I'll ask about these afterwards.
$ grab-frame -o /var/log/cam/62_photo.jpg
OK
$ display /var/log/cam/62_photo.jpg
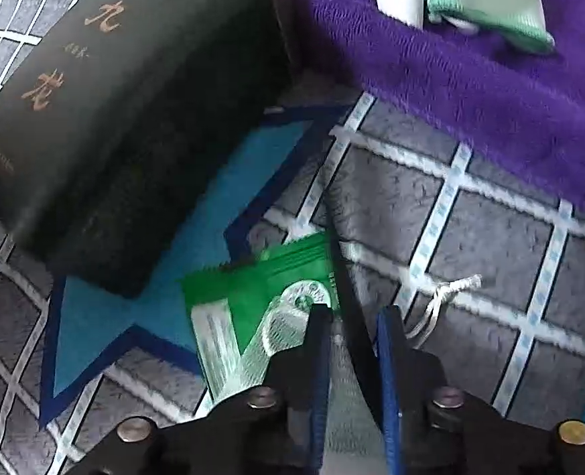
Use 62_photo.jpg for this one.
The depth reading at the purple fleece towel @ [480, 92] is 4.4 inches.
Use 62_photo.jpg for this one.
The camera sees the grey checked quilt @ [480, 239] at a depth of 5.0 inches.
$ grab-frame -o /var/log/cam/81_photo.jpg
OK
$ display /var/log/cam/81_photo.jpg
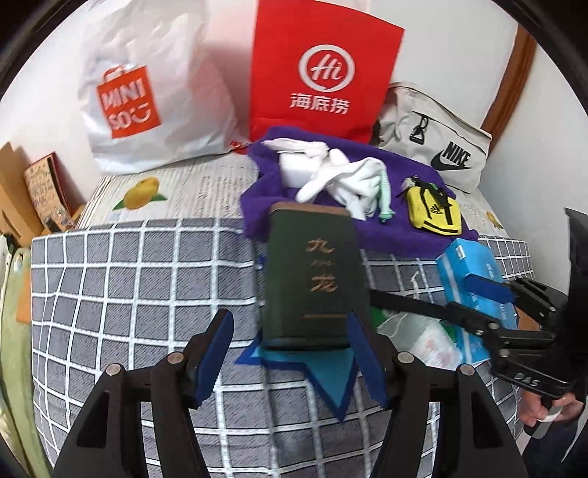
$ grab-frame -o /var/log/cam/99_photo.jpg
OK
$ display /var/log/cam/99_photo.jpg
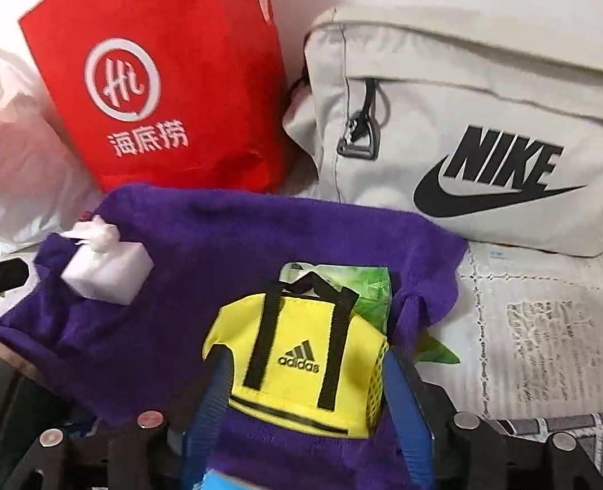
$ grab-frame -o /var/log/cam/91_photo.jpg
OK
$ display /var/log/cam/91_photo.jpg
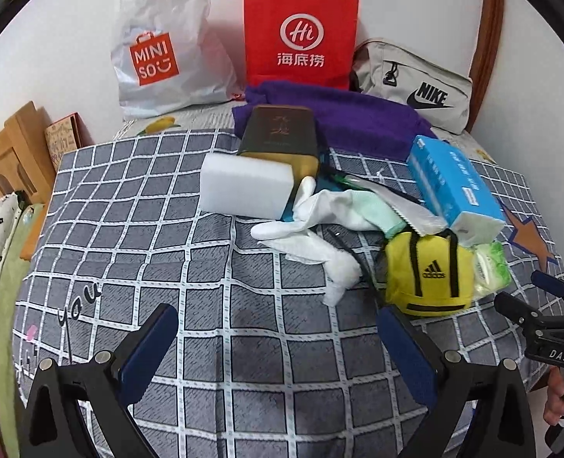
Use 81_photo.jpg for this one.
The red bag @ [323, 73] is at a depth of 10.2 inches.
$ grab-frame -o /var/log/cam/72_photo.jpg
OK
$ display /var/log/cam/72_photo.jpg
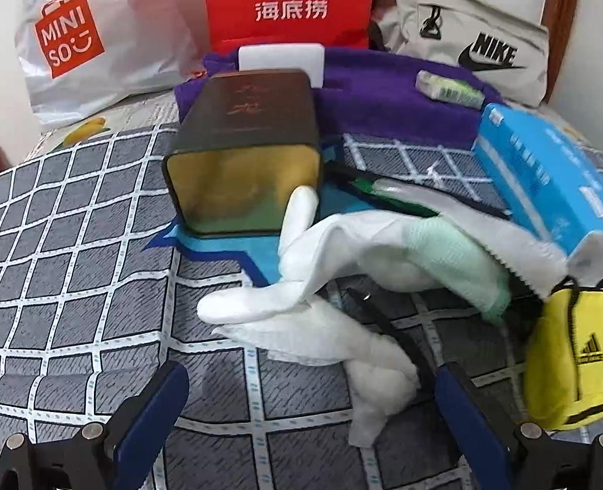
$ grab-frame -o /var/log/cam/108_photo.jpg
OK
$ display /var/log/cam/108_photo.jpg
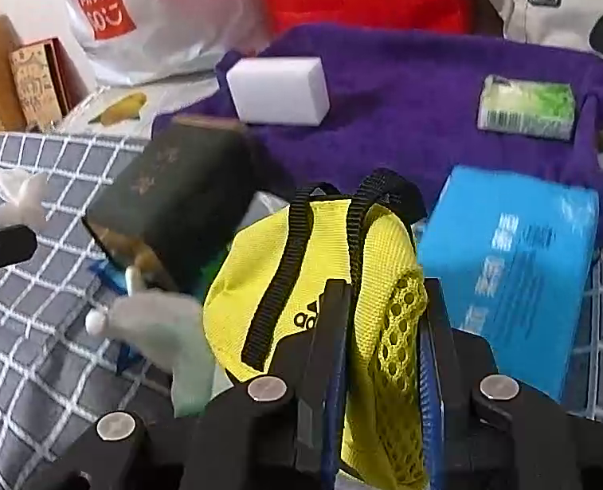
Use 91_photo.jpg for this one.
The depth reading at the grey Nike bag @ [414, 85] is 16.0 inches.
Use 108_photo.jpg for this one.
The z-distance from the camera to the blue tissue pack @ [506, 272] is 8.4 inches.
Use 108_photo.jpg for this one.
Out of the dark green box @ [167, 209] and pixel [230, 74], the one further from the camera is pixel [230, 74].
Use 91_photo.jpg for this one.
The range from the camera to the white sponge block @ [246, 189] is 8.1 inches.
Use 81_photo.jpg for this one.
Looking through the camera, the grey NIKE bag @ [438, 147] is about 13.6 inches away.
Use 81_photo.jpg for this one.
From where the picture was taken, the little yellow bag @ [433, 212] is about 11.7 inches away.
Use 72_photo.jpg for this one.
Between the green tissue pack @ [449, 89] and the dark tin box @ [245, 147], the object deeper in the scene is the green tissue pack.
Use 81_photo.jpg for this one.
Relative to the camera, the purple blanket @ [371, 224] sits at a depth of 9.3 inches.
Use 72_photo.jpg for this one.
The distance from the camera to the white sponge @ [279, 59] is 10.3 inches.
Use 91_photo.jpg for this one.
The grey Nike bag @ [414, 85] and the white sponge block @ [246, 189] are 19.1 inches apart.
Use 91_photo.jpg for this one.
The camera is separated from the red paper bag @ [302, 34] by 14.1 inches.
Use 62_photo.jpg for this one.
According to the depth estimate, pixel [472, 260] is 5.0 inches from the camera.
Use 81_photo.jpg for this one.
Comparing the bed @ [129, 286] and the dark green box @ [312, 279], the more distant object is the bed.
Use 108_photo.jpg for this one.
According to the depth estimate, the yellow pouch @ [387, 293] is 4.2 inches from the camera.
